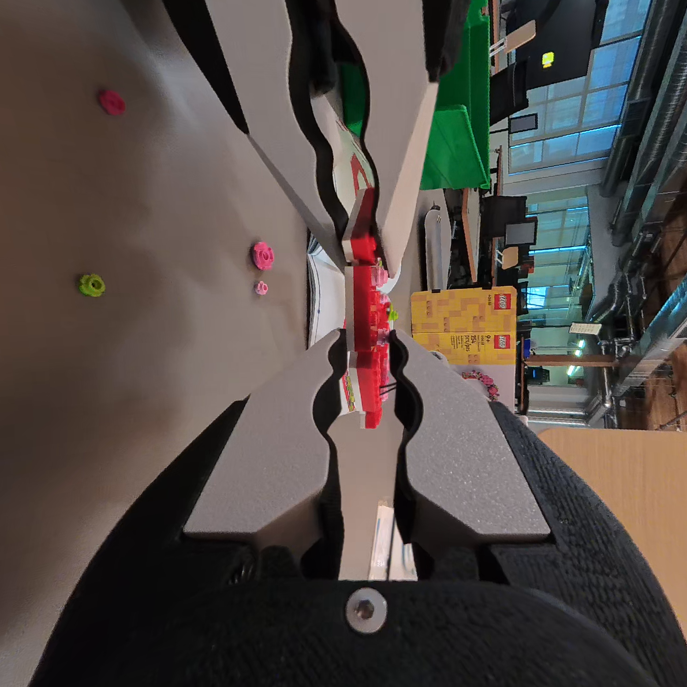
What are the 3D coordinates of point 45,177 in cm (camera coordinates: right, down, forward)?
(-9.4, -5.2, 12.5)

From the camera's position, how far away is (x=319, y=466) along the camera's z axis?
7.6cm

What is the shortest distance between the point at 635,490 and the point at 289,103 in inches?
20.58

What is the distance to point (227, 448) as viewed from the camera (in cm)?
8.3

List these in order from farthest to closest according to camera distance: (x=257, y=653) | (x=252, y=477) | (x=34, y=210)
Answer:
(x=34, y=210), (x=252, y=477), (x=257, y=653)

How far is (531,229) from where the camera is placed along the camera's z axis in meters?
3.517

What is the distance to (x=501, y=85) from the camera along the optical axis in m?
2.040

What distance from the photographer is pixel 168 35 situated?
0.553 ft

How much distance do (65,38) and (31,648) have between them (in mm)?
198

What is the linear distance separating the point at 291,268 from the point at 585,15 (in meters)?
6.672

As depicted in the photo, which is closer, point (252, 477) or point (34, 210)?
point (252, 477)

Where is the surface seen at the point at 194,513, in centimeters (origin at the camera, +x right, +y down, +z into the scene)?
(-2.8, 3.3, 6.8)

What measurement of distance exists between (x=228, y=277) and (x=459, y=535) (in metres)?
0.170

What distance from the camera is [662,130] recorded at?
483.7 centimetres

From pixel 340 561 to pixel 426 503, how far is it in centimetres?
27.7

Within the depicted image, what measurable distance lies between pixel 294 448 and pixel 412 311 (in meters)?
0.442

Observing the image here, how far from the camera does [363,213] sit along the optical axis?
0.482 ft

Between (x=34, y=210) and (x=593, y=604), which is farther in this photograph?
(x=34, y=210)

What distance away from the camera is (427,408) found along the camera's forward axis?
0.091 m

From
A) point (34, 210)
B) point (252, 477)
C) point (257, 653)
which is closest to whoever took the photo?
point (257, 653)

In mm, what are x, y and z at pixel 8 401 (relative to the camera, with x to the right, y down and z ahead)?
(-99, 18, 113)

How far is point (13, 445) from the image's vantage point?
0.372 ft

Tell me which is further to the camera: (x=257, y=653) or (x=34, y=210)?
(x=34, y=210)
